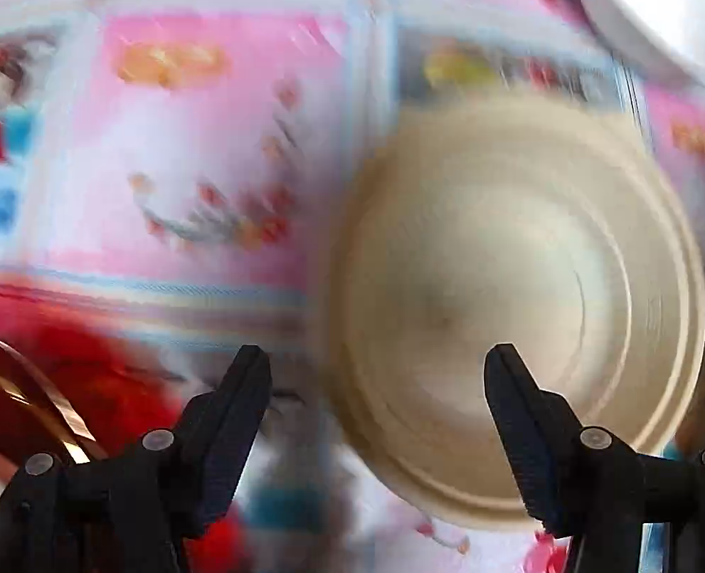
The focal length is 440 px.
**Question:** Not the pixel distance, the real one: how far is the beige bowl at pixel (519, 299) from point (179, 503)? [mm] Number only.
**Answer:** 143

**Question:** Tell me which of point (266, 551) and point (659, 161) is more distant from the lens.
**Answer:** point (659, 161)

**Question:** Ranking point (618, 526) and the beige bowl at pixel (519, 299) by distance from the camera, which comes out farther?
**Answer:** beige bowl at pixel (519, 299)

